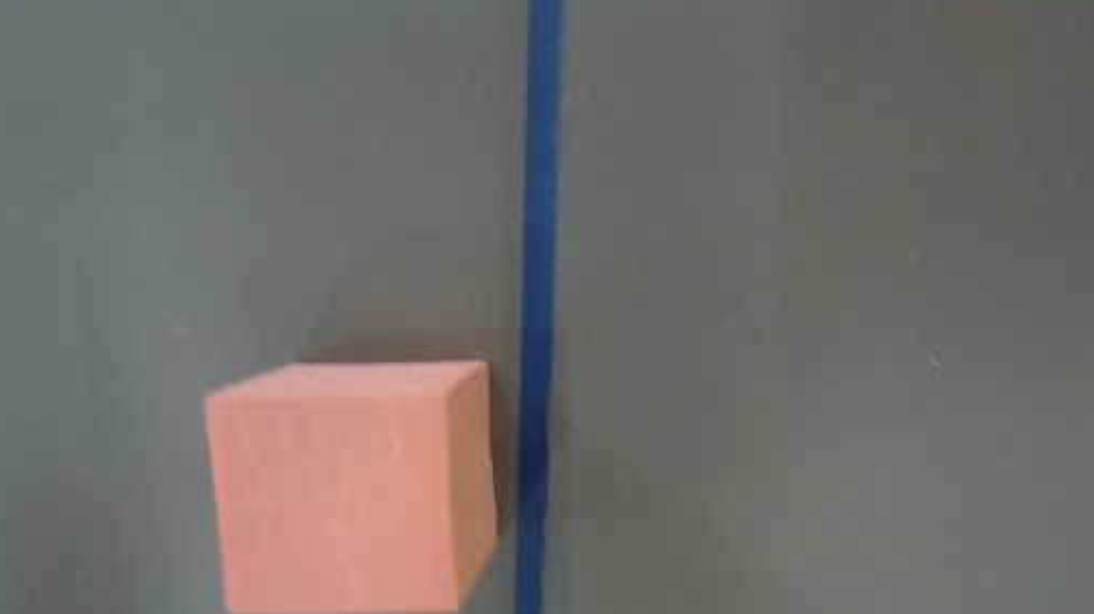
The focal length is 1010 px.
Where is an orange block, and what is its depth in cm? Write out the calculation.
Pixel: (350, 467)
Endpoints: (215, 491), (490, 487)
Size in pixels = √((490 - 215)² + (491 - 487)²) = 275 px
Physical size ≈ 7.5 cm
Depth = focal length · physical size / size in pixels = 1010 · 7.5 / 275 = 27.5 cm
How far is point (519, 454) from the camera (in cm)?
31.2
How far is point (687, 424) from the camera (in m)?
0.308
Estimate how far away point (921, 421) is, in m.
0.305
